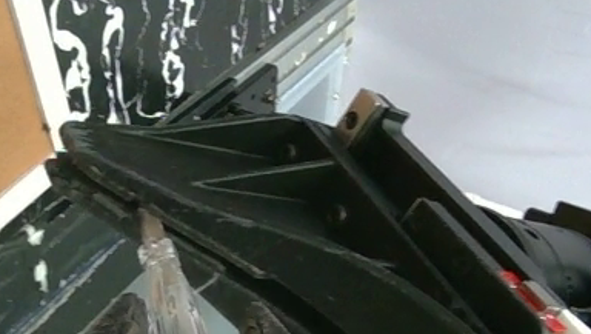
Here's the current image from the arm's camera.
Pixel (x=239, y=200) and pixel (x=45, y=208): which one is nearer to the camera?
Pixel (x=239, y=200).
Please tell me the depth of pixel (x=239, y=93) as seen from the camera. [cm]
Roughly 63.1 cm.
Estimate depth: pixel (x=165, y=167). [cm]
Roughly 18.1 cm.
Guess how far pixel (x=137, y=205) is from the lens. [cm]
Roughly 17.3 cm.
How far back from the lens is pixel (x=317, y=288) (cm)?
Roughly 17.1 cm.
